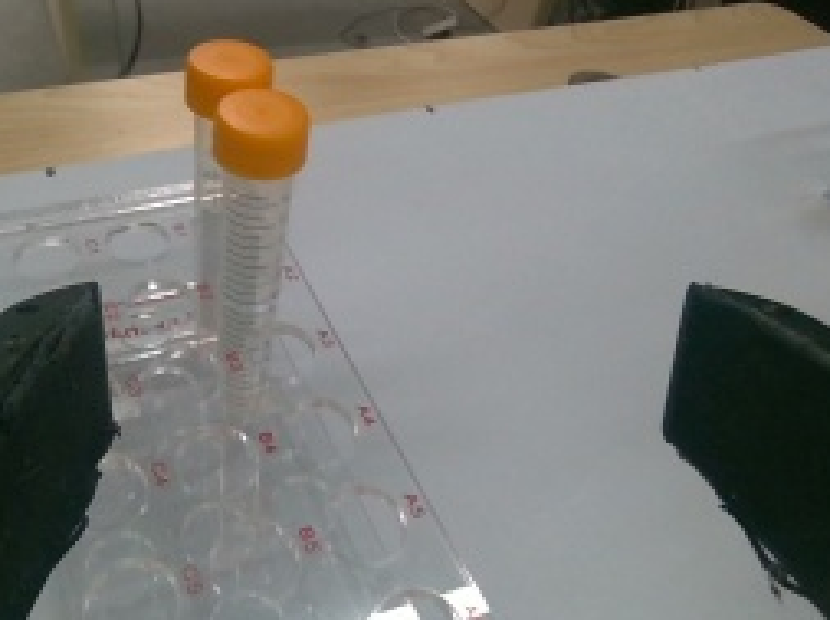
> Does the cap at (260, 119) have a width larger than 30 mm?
No
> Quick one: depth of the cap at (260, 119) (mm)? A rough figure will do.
Depth: 152 mm.
